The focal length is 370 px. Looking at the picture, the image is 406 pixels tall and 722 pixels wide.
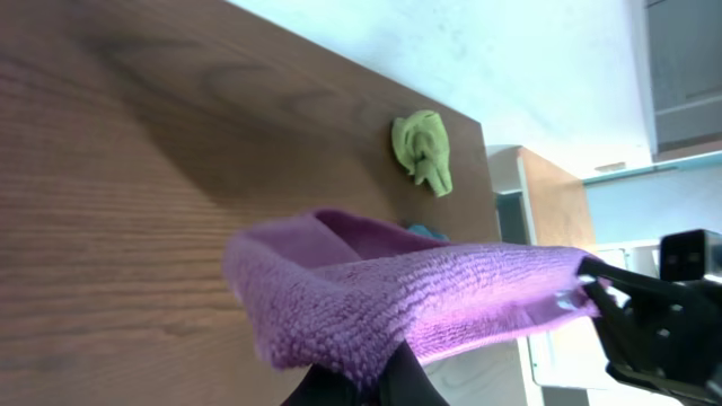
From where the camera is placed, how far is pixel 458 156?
844mm

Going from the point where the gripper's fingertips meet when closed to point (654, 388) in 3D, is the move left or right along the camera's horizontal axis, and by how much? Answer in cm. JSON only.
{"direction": "right", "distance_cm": 19.9}

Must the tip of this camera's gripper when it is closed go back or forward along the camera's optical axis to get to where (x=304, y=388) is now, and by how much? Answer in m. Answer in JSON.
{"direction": "back", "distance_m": 0.036}

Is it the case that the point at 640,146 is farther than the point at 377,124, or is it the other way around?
the point at 640,146

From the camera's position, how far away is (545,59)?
0.701 meters

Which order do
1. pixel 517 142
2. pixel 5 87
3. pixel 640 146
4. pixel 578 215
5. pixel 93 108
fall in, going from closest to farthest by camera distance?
pixel 5 87 < pixel 93 108 < pixel 517 142 < pixel 640 146 < pixel 578 215

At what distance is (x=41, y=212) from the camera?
25.6 cm

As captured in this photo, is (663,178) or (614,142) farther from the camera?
(663,178)

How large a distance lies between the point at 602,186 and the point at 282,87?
131.39 inches

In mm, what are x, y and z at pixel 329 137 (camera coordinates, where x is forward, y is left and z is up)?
(511, 47, 93)

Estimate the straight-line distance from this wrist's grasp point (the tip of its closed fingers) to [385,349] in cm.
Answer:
2.4

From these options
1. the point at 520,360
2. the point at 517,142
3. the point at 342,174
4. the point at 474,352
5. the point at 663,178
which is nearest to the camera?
the point at 342,174

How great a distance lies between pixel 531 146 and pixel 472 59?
0.762m

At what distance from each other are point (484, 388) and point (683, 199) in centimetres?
297.4

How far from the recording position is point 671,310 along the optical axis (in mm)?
245

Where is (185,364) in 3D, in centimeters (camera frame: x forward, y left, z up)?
(31.3, 15.3, -13.9)

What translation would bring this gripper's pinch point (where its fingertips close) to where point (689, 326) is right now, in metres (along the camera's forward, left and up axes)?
(0.141, -0.214, -0.046)

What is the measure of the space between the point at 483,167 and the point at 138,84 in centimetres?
81.4

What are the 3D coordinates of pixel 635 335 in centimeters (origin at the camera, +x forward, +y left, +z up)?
(24.0, -18.0, -8.7)

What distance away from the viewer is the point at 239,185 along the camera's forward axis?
386mm

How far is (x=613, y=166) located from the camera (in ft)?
6.297

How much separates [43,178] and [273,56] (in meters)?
0.280

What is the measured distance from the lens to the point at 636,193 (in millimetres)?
2911

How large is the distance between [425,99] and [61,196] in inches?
25.36

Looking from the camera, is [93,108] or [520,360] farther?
[520,360]

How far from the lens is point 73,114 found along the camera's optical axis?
28.1cm

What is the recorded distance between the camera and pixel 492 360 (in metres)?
0.807
